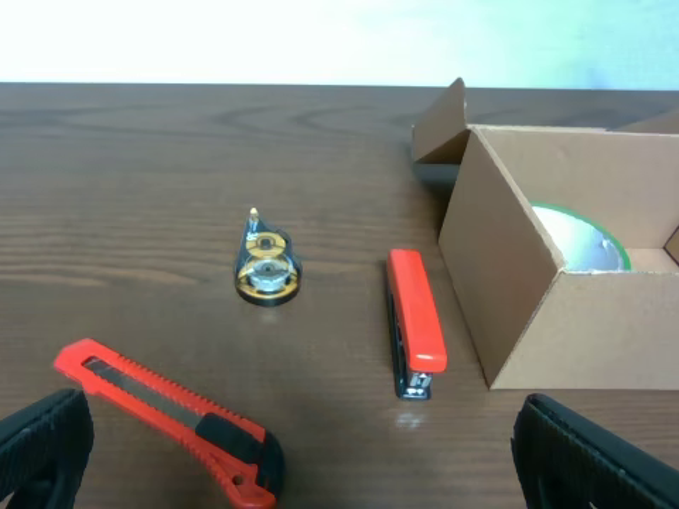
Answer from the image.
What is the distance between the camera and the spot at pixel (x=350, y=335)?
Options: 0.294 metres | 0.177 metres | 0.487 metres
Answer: 0.294 metres
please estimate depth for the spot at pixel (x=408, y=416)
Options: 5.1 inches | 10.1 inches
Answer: 10.1 inches
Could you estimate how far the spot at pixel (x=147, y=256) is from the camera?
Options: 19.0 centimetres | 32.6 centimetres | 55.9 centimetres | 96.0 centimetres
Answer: 32.6 centimetres
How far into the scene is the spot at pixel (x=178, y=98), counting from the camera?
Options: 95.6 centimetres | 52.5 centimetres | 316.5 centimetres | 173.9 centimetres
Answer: 52.5 centimetres
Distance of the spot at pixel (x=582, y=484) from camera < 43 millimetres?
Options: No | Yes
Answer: No
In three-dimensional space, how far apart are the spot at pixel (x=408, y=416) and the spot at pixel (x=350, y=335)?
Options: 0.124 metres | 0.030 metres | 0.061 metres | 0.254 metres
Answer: 0.061 metres
